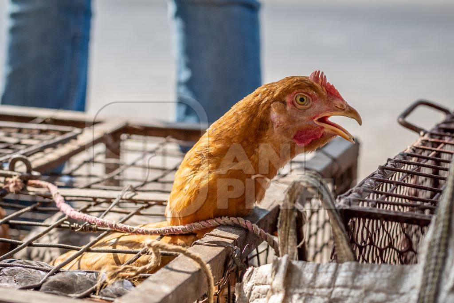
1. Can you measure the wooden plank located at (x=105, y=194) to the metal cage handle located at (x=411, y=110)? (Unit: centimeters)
53.0
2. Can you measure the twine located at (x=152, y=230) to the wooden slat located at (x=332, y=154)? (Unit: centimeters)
55.2
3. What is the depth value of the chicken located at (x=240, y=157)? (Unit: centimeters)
99.9
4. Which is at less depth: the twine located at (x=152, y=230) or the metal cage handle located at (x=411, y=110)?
twine
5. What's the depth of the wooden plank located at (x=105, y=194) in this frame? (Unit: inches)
45.7
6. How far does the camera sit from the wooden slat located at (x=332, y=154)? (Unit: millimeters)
1467
